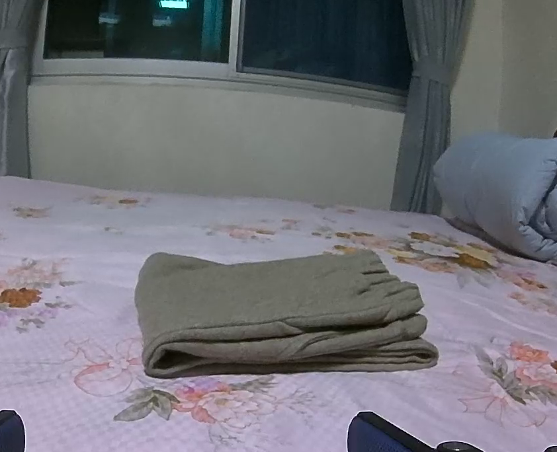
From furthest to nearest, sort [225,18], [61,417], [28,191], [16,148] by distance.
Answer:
[225,18] > [16,148] > [28,191] > [61,417]

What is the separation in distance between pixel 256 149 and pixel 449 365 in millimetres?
1619

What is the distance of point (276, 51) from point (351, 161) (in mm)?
547

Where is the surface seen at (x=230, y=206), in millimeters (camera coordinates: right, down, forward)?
(-110, -45, 1146)

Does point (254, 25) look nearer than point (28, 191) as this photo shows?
No

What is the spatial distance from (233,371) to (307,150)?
172.3cm

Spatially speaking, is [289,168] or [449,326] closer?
[449,326]

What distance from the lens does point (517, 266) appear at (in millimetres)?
999

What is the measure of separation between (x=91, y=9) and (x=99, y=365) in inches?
74.88

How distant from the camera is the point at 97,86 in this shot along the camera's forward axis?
5.909 ft

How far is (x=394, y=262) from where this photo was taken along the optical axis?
80.2 centimetres

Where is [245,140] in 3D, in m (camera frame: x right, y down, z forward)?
(-0.125, -0.340, 1.939)

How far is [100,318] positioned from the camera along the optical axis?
39.8 cm

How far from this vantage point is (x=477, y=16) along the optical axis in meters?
2.045

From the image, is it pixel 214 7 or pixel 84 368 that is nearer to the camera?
pixel 84 368

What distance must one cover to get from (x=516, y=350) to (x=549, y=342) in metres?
0.089

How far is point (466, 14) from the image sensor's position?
1.978m

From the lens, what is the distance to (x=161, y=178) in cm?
187.7

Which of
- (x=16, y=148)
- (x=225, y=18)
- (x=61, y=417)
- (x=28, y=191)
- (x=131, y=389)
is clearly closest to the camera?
(x=61, y=417)

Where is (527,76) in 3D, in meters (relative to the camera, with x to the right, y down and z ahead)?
(1.105, -0.677, 1.899)

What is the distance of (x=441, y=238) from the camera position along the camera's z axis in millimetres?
1177

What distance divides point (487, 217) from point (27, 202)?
3.665 feet

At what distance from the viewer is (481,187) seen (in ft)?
4.153
